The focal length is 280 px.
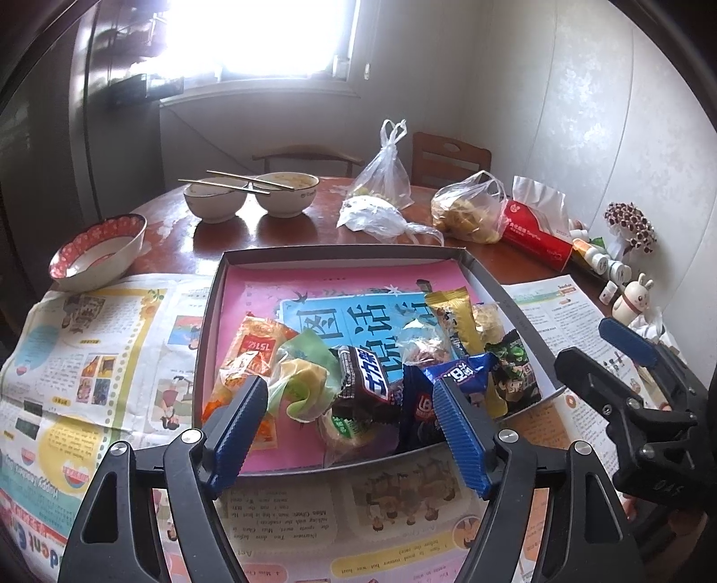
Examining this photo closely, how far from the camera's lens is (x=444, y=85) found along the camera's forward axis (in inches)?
39.01

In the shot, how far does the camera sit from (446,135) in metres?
1.185

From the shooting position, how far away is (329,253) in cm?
30.6

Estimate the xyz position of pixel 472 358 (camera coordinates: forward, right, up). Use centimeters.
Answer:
(17.5, 8.2, -3.5)

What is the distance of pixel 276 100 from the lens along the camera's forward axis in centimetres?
92.0

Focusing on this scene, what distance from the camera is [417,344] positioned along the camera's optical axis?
0.688ft

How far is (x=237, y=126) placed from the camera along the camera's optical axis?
94.8 centimetres

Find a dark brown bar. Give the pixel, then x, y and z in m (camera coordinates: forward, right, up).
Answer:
(368, 381), at (0.162, 0.009, -0.045)

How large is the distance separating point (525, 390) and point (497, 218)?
0.363 meters

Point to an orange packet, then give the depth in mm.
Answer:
(251, 354), 186 mm

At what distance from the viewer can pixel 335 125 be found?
106.1 centimetres

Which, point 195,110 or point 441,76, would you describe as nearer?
point 195,110

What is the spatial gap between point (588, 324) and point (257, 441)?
46.7 cm

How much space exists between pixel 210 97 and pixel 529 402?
139.3 centimetres

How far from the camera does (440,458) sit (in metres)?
0.176

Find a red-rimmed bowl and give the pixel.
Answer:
(99,251)

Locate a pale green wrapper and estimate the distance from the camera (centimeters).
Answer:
(305,377), 16.6 centimeters

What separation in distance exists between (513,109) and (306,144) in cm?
97.1

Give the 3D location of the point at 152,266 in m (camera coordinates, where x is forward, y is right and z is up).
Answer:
(0.300, -0.272, 0.056)

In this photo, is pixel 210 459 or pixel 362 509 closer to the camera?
pixel 210 459

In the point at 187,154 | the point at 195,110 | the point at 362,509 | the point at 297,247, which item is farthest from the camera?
the point at 187,154
